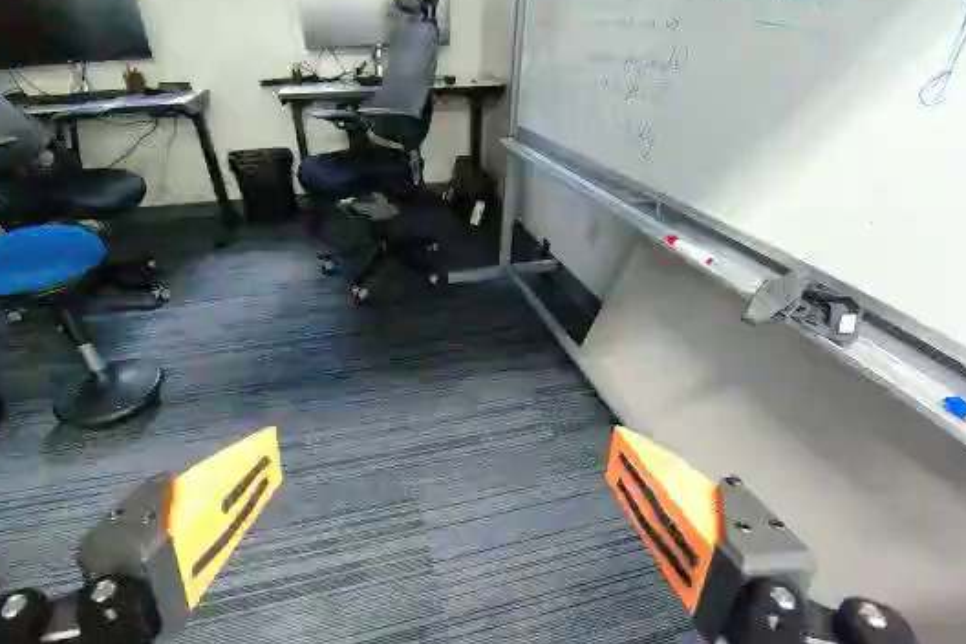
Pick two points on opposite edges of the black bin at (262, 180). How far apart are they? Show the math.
Actual size ~ 43.5 cm
Edge pixels: (260, 148), (266, 221)
Size in pixels = sqrt((266 - 260)**2 + (221 - 148)**2) = 73 px
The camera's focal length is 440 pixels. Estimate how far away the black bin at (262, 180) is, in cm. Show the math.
Depth = focal length * actual size / size in pixels = 440 * 43.5 / 73 = 262.2 cm
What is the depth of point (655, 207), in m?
1.026
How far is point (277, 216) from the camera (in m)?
2.849
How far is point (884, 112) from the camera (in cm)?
56.7
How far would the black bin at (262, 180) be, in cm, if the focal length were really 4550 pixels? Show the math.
Depth = focal length * actual size / size in pixels = 4550 * 43.5 / 73 = 2711.3 cm
